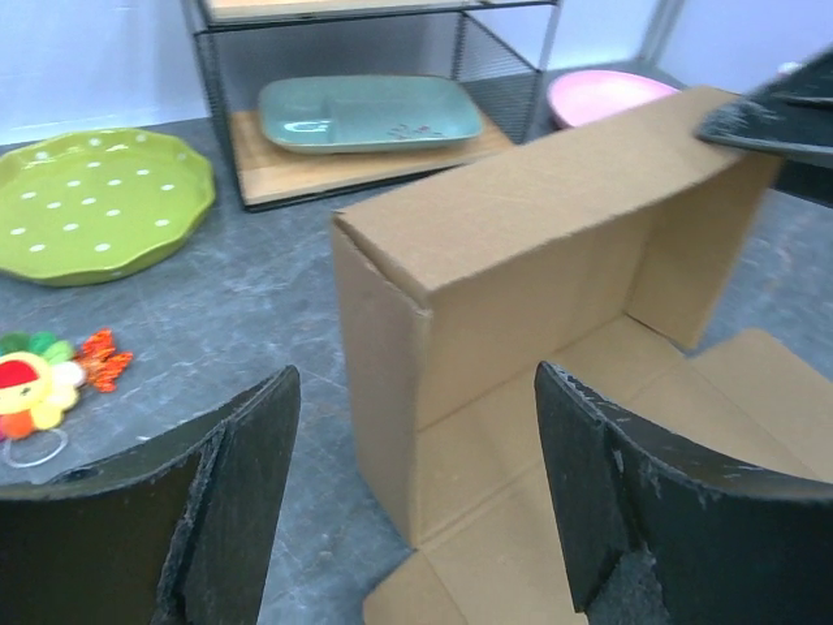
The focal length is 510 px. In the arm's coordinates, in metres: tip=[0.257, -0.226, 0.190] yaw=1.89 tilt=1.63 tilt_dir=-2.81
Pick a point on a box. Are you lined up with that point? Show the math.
Box: pixel (579, 250)
Spot straight below the gripper: (389, 567)
Offset right in the image ≈ 0.106 m
Offset up in the image ≈ 0.158 m
Image right, in the arm's axes = (cos(yaw), sin(yaw)) = (cos(1.89), sin(1.89)) = (-0.314, 0.949)
Image up, in the arm's axes = (-sin(yaw), cos(yaw)) = (-0.949, -0.314)
Move = offset right × image right + offset up × image up = 0.106 × (-0.314, 0.949) + 0.158 × (-0.949, -0.314) = (-0.183, 0.051) m
Target = tip + move = (0.257, -0.226) + (-0.183, 0.051) = (0.074, -0.175) m
Length of the move = √((-0.183)² + 0.051²) = 0.190 m
Lined up (within 0.02 m)? 0.190 ≥ 0.02, so no
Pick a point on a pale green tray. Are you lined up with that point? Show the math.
Pale green tray: pixel (99, 205)
Spot straight below the gripper: (389, 567)
Offset right in the image ≈ -0.262 m
Offset up in the image ≈ 0.273 m
Image right, in the arm's axes = (cos(yaw), sin(yaw)) = (cos(1.89), sin(1.89)) = (-0.314, 0.949)
Image up, in the arm's axes = (-sin(yaw), cos(yaw)) = (-0.949, -0.314)
Move = offset right × image right + offset up × image up = -0.262 × (-0.314, 0.949) + 0.273 × (-0.949, -0.314) = (-0.177, -0.334) m
Target = tip + move = (0.257, -0.226) + (-0.177, -0.334) = (0.080, -0.560) m
Length of the move = √((-0.177)² + (-0.334)²) = 0.378 m
Lined up (within 0.02 m)? 0.378 ≥ 0.02, so no
